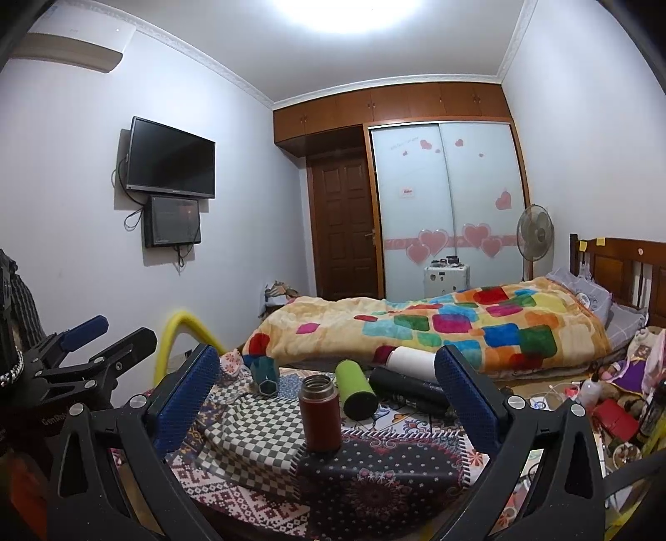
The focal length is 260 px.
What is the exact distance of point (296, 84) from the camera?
2.053 metres

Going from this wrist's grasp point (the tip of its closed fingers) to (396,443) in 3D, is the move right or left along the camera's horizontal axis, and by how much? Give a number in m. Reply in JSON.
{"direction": "right", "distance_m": 0.111}

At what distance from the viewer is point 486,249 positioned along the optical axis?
6.541ft

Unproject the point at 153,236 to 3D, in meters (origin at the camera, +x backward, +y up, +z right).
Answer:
(-1.135, 0.207, -0.914)

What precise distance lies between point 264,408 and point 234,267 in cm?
159.0

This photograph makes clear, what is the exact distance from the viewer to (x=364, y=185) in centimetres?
288.4

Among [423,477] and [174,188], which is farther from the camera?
[174,188]

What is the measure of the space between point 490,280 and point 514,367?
5.379 ft

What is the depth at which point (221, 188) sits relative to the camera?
1.765 m

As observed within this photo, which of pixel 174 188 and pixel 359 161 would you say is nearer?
pixel 174 188

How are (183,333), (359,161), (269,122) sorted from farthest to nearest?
(359,161) → (269,122) → (183,333)

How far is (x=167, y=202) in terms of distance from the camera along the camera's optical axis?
1.214m

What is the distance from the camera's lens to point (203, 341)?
1538 mm

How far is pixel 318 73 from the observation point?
6.165 ft

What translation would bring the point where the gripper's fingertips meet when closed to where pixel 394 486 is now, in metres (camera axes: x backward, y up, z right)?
(-0.125, -0.250, 0.093)

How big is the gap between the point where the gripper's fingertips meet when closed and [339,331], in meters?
0.780

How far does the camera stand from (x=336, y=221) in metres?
3.078

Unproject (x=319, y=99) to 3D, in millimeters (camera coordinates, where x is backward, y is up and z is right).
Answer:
(-2268, 1871, -74)

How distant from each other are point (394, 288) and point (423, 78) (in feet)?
7.083

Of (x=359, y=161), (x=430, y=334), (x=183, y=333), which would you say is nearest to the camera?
(x=430, y=334)

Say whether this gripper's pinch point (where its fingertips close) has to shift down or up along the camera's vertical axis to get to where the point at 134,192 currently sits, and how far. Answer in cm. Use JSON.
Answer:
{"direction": "up", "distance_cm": 48.8}

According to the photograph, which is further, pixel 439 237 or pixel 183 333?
pixel 439 237

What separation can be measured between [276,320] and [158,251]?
0.826 meters

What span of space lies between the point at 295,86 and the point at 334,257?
205.2 cm

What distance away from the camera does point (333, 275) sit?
3.199m

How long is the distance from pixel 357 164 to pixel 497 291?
7.625 feet

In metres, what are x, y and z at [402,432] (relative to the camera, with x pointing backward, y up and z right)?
(-0.366, -0.266, 0.130)
